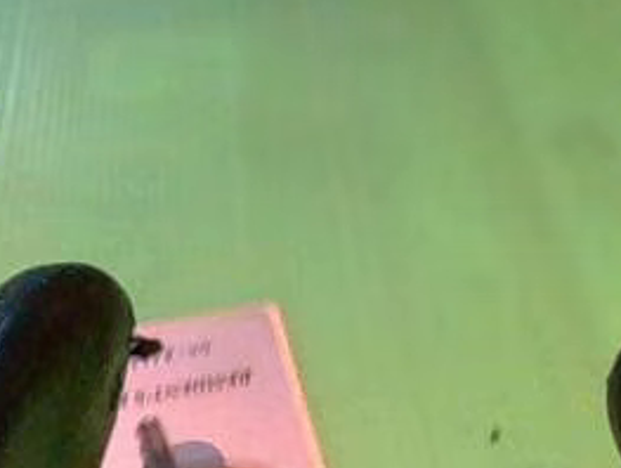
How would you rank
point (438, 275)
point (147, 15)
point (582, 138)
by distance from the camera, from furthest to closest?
point (147, 15) → point (582, 138) → point (438, 275)

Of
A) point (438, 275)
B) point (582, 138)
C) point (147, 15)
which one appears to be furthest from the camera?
point (147, 15)

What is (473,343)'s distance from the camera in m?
0.204

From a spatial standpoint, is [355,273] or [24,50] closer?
[355,273]

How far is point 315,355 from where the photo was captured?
0.200 metres

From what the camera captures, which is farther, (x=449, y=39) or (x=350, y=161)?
(x=449, y=39)

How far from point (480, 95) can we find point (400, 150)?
33 millimetres

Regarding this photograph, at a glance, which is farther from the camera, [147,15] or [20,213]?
[147,15]

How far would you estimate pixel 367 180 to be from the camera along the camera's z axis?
0.787 feet

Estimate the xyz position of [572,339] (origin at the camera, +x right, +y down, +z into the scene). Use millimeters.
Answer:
(56, 23, 205)

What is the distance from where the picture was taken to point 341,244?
0.734ft

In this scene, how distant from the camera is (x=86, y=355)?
0.302 feet

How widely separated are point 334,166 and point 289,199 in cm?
1.6

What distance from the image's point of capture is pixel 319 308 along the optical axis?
21.0 cm

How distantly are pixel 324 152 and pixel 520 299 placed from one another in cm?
6.5

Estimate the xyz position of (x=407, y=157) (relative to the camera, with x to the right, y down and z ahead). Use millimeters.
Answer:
(25, -19, 246)

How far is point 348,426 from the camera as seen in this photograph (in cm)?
18.8

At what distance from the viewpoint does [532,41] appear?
0.283 m

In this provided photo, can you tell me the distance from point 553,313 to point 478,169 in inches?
1.91

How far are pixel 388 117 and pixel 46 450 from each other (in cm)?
19.0

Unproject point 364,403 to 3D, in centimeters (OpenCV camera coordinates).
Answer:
(1.1, 3.4, 19.2)

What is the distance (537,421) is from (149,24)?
0.549ft

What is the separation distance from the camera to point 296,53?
0.278m
